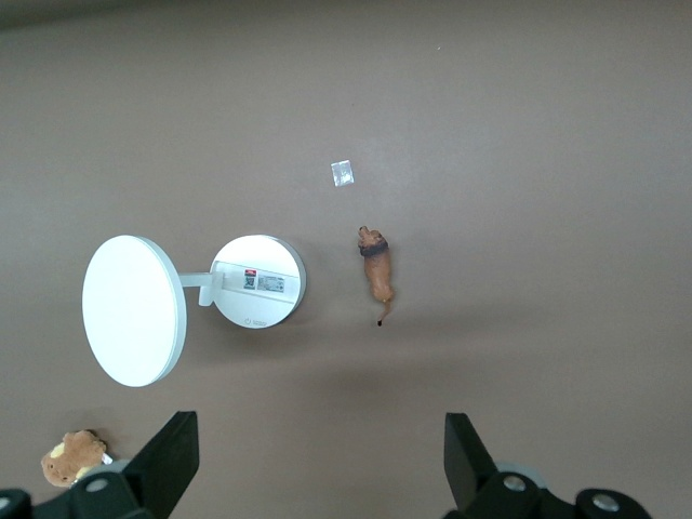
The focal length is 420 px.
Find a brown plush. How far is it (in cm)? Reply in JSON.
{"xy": [80, 453], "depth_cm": 57.9}
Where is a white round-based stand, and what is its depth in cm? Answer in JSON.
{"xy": [133, 297], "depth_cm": 31.8}
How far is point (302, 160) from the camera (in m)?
0.541
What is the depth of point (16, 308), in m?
0.594
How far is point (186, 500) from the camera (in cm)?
59.2
